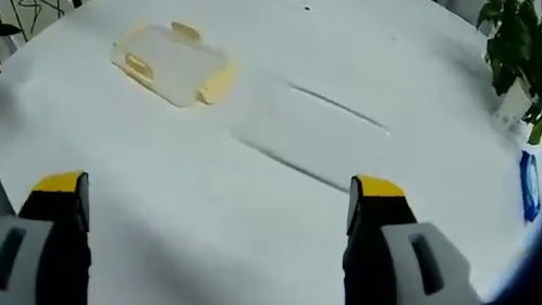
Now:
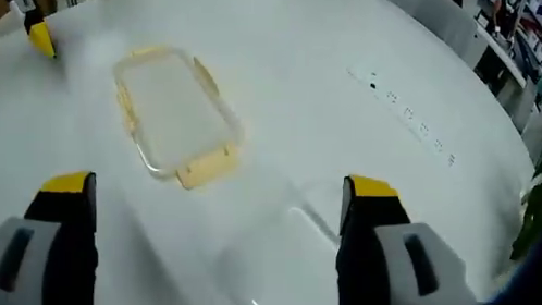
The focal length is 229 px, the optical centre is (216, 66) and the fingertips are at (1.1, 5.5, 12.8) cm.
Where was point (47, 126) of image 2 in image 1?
[72, 120]
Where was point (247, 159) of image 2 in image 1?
[241, 70]
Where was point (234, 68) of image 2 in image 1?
[202, 23]
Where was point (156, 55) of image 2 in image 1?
[141, 31]
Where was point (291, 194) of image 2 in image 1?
[282, 82]
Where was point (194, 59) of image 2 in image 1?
[172, 24]
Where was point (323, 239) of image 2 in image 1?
[317, 100]
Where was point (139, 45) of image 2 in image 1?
[120, 34]
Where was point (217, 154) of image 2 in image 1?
[219, 73]
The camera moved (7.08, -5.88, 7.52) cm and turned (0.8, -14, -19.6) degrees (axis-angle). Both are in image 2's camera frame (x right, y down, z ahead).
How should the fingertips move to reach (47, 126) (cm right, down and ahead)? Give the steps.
Match in image 1: (72, 120)
Lens distortion: too large to triangulate
Depth ~ 21.6 cm
Right of the camera ~ -20.6 cm
Down from the camera ~ 7.4 cm
From the fingertips = (right, down, depth) - fingertips = (-20.6, 7.4, 21.6) - (1.1, 5.5, 12.8) = (-21.7, 1.9, 8.8) cm
Between the fingers? no
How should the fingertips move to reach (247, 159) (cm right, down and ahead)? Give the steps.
Match in image 1: (241, 70)
Lens distortion: too large to triangulate
Depth ~ 21.9 cm
Right of the camera ~ 3.1 cm
Down from the camera ~ 9.5 cm
From the fingertips = (right, down, depth) - fingertips = (3.1, 9.5, 21.9) - (1.1, 5.5, 12.8) = (2.0, 4.0, 9.1) cm
Between the fingers? no
